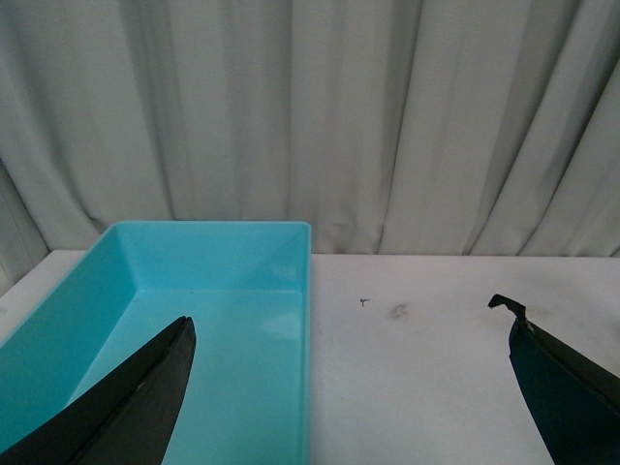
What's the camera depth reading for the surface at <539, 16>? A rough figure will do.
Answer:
0.41m
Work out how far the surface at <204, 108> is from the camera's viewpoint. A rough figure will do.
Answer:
0.45m
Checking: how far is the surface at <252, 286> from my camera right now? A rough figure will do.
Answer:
0.51m
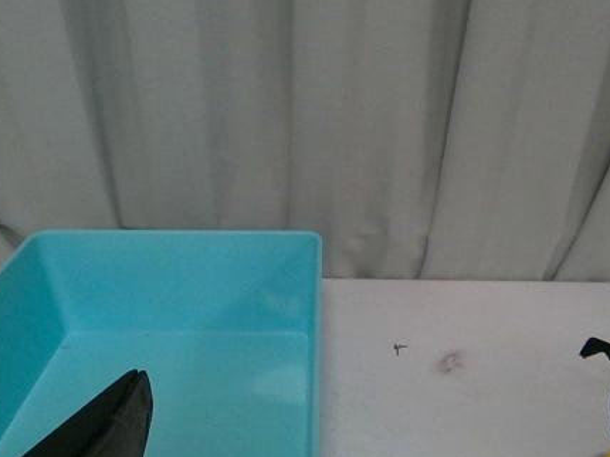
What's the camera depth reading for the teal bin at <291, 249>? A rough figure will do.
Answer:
0.48m
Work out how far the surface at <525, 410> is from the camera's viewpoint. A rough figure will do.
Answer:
0.43m
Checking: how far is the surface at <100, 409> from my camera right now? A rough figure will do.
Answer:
0.08m
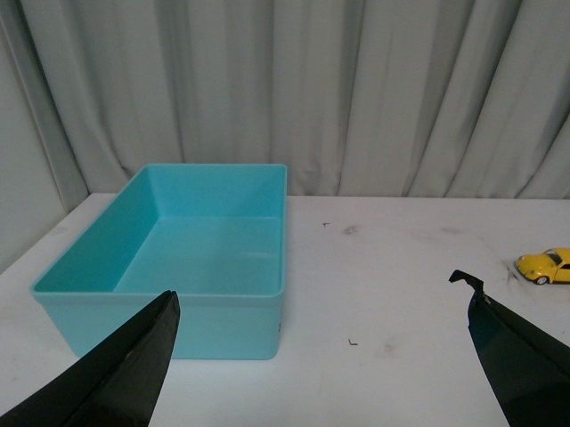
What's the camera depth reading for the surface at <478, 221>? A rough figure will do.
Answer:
0.63m
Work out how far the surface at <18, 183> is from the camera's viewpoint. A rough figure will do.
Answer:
0.53m
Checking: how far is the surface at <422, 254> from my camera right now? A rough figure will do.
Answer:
0.55m
